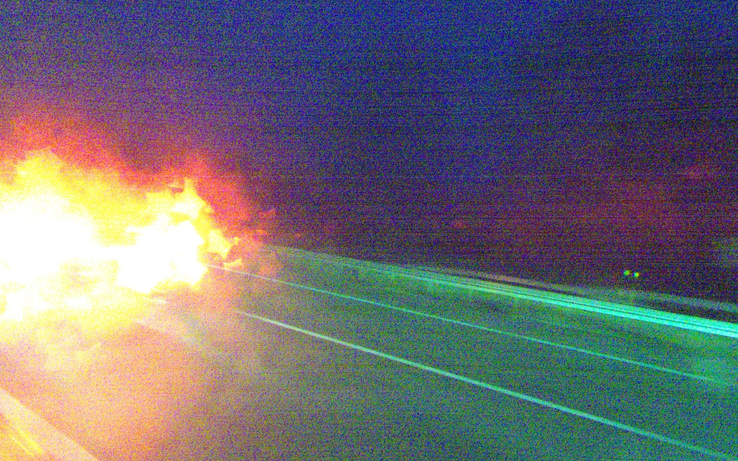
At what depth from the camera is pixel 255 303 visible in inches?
310

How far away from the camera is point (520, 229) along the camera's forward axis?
2387 cm

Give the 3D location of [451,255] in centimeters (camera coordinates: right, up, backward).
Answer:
(394, -117, -1991)

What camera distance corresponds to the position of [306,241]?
21398 mm

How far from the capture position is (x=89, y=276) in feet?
11.0

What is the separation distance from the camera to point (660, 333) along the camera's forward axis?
1030 centimetres

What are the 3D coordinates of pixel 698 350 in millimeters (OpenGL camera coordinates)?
(7687, -2693, -9839)

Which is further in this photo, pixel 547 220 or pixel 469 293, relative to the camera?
pixel 547 220

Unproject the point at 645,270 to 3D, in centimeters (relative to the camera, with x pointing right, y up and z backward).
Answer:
(1412, -196, -2153)

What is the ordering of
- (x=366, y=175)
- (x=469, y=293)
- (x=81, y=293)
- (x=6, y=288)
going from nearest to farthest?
1. (x=81, y=293)
2. (x=6, y=288)
3. (x=469, y=293)
4. (x=366, y=175)

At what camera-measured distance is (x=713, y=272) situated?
20535mm

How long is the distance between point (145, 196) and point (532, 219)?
23653 millimetres

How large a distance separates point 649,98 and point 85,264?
12.6ft

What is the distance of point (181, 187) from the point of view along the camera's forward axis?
4069 millimetres

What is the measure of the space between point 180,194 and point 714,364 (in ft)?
32.9

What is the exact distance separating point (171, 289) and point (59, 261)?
0.91 metres

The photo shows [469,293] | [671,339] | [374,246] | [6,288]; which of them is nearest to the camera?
[6,288]

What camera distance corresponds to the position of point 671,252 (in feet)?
66.8

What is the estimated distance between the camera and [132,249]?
12.1 ft

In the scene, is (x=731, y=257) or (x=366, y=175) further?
(x=366, y=175)

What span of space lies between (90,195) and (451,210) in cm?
2582

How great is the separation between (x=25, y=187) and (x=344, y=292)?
296 inches

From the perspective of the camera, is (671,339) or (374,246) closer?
(671,339)
